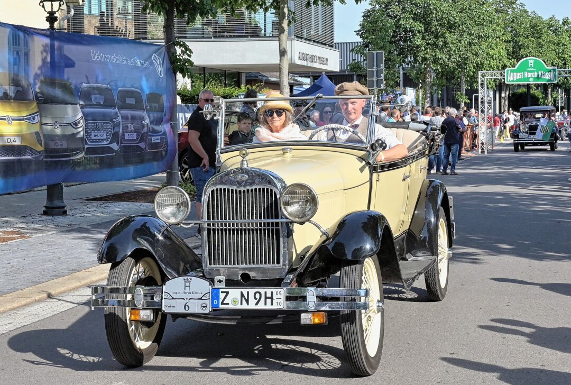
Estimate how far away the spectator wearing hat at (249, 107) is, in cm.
654.3
